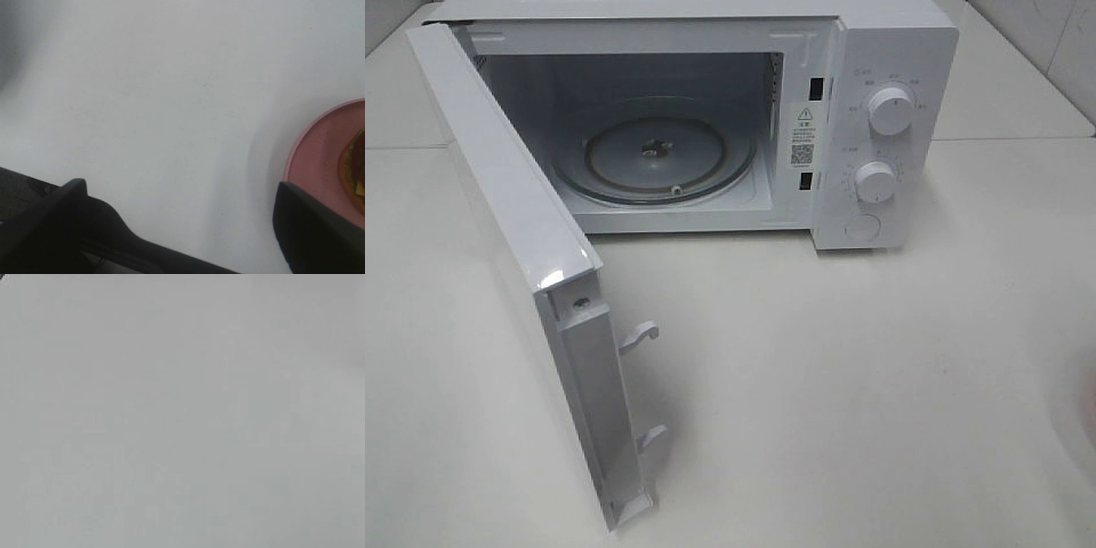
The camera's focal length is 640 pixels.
[request] How far into the scene is point (245, 463), counting from the camera in cm? A rough figure will do.
[reply] The distance between the camera and point (245, 463) comes out to 46 cm.
[request] How far from the camera would you say point (171, 446) is in cm? A rough figure will do.
[reply] Looking through the camera, point (171, 446) is about 47 cm away.
[request] Depth order question: does point (196, 277) come after point (122, 514) going away from the camera? (Y/N)
[reply] Y
[request] distance between point (69, 356) and point (153, 358) in cm? A rough figure will do.
[reply] A string stretched from point (69, 356) to point (153, 358) would measure 7 cm.
[request] how far away is point (153, 358) from the camera in this shot
Give it in cm. A rough figure will do.
[reply] From where the picture was taken, point (153, 358) is about 54 cm away.
[request] Please give distance of point (245, 463) from point (196, 277). Give it in cm. A rough figure will do.
[reply] The 3D distance between point (245, 463) and point (196, 277) comes to 24 cm.
[request] How far off is point (69, 356) from whoever took this picture in cm? A rough figure will do.
[reply] Looking through the camera, point (69, 356) is about 55 cm away.
[request] From the camera, how far is point (274, 359) in cm? A rough figure will do.
[reply] Measured from the camera, point (274, 359) is 54 cm away.
